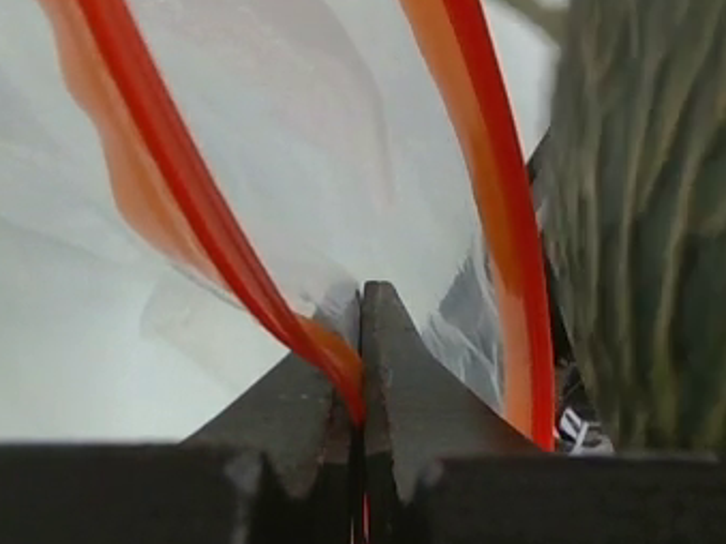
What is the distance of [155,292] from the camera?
0.347 m

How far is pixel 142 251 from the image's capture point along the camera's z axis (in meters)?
0.346

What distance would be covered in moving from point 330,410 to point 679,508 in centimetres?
6.0

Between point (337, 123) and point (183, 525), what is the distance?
0.388 meters

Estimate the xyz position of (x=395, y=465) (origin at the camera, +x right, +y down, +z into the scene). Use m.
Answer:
(0.003, 0.017, 0.074)

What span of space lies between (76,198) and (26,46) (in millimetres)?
62

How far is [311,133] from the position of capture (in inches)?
16.00

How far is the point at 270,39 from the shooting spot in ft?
1.313

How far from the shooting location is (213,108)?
378 mm

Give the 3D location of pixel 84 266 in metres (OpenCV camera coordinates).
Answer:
(-0.108, -0.002, 0.325)

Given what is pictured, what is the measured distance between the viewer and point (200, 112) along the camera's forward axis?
0.374 meters

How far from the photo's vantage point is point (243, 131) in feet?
1.270

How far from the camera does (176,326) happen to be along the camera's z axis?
0.352 m

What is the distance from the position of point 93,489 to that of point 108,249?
0.313m

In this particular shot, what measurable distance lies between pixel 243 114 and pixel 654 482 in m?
0.369

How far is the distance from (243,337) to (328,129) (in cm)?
11.1

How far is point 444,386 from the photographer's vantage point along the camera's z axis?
98mm

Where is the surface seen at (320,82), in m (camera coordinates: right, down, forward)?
(-0.021, -0.094, 0.409)
